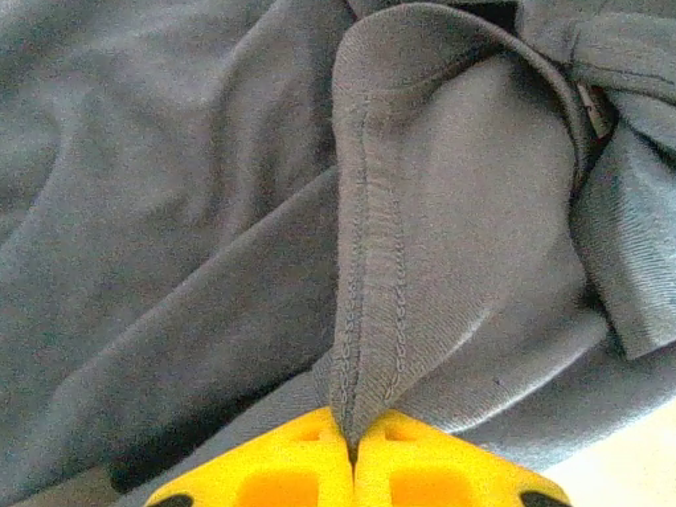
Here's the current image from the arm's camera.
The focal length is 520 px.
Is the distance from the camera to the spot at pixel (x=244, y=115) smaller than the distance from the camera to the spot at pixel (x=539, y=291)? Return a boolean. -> false
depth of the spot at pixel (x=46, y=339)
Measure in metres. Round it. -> 0.16 m
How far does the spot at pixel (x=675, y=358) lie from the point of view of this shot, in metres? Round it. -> 0.17 m
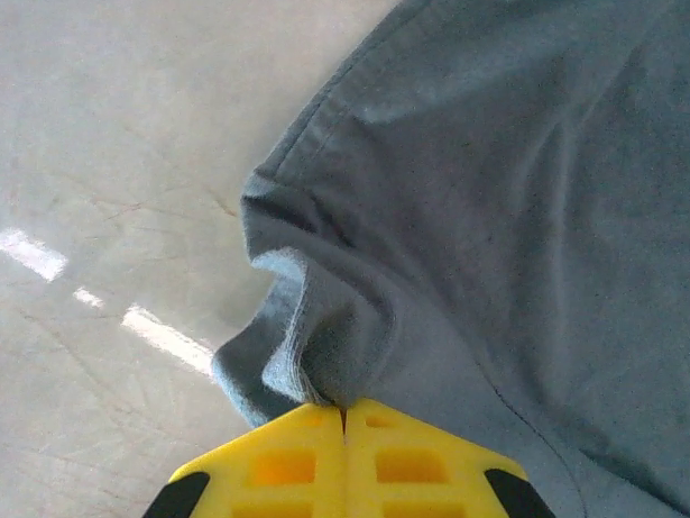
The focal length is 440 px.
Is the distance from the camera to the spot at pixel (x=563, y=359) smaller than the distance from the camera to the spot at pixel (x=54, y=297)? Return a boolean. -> false
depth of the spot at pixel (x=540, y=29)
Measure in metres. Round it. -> 0.14 m
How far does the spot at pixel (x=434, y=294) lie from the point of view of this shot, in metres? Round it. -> 0.17 m
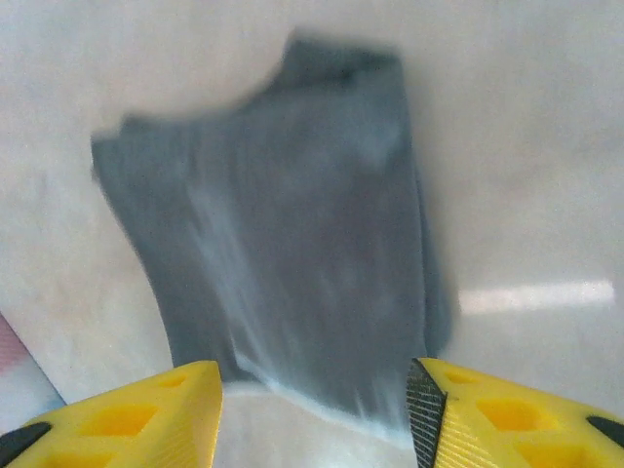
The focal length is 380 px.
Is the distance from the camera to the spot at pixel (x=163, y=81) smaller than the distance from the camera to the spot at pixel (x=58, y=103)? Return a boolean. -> true
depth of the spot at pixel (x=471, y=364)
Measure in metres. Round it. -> 0.25 m
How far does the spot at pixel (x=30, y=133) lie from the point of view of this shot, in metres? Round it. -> 0.34 m
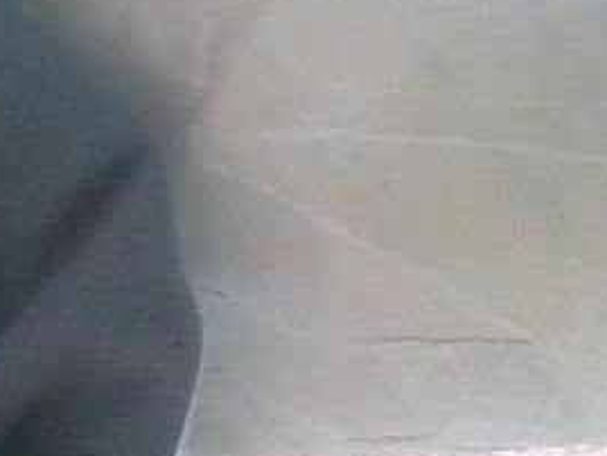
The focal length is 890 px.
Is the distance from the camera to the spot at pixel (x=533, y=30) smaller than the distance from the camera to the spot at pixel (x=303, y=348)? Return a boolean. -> true
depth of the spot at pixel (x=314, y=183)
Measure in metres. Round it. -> 0.13 m
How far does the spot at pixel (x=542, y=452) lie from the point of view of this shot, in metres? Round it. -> 0.13 m
